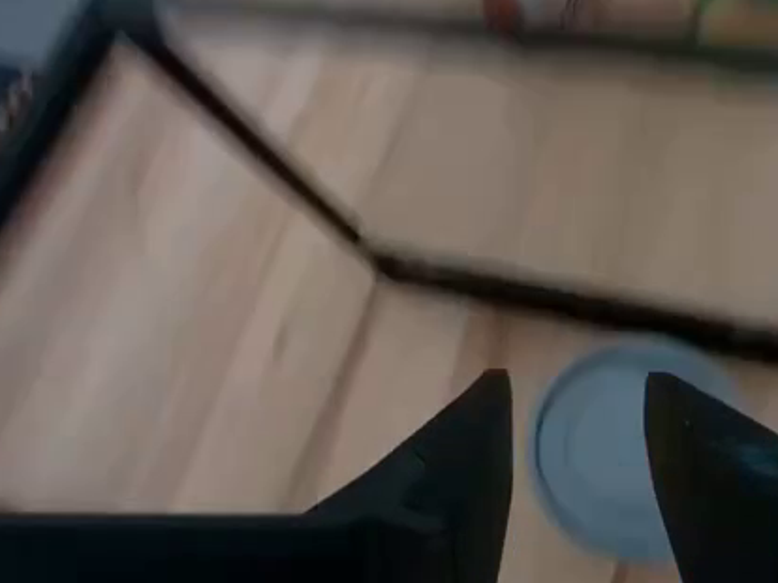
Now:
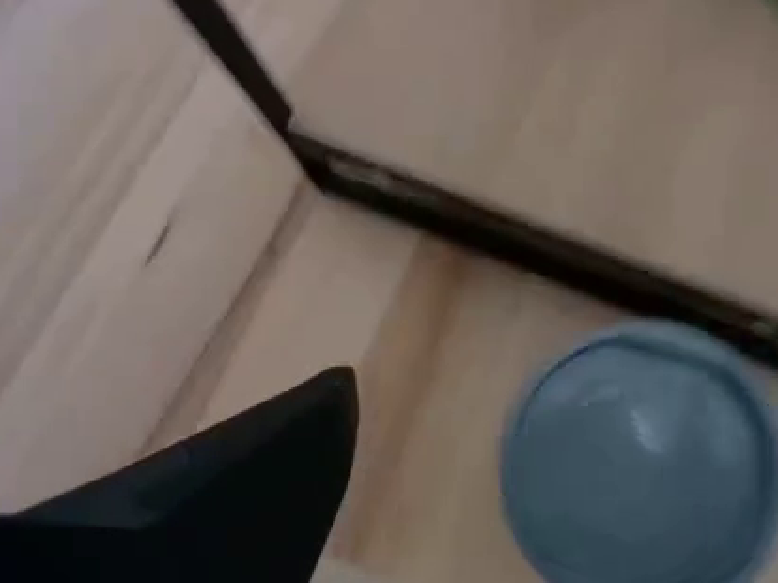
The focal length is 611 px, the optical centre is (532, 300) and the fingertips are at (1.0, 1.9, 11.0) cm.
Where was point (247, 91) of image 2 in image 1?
[329, 220]
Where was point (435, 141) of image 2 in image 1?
[469, 230]
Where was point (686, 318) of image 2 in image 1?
[688, 334]
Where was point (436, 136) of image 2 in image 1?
[470, 226]
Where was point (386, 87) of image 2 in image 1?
[429, 196]
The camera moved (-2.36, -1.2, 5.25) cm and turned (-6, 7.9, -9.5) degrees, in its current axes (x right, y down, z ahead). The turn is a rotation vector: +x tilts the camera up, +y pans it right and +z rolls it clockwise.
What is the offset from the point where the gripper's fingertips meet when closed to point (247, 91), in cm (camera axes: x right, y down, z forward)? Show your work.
In image 1: (329, 220)
Lens distortion: small, but there's too little parallax to triangulate reliably
Depth ≈ 16.5 cm
Right of the camera = (x − centre x) × depth / focal length = (247 − 532) × 16.5 / 611 = -7.7 cm
Down from the camera = (y − centre y) × depth / focal length = (91 − 300) × 16.5 / 611 = -5.6 cm
From the fingertips = (right, down, depth) − fingertips = (-7.7, -5.6, 16.5) − (1.0, 1.9, 11.0) = (-8.7, -7.5, 5.5) cm
Between the fingers? no
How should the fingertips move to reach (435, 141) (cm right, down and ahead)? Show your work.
In image 1: (469, 230)
Lens distortion: small
With the camera's turn undone = (469, 230) rotated by (6, -7.9, 9.5) degrees = (399, 145)
Parallax in x = 399 − 435 = -36 px
Pixels from centre = 399 − 532 = -133 px
Depth = (focal length × move right − pixels from centre × move ahead) / parallax = (611 × (-2.36) − (-133) × 5.25) / (-36) = (-1441.96 − (-698.25)) / (-36) = -743.71 / (-36) = 20.7 cm
Right of the camera = (x − centre x) × depth / focal length = (435 − 532) × 20.7 / 611 = -3.3 cm
Down from the camera = (y − centre y) × depth / focal length = (141 − 300) × 20.7 / 611 = -5.4 cm
From the fingertips = (right, down, depth) − fingertips = (-3.3, -5.4, 20.7) − (1.0, 1.9, 11.0) = (-4.3, -7.3, 9.7) cm
Between the fingers? no
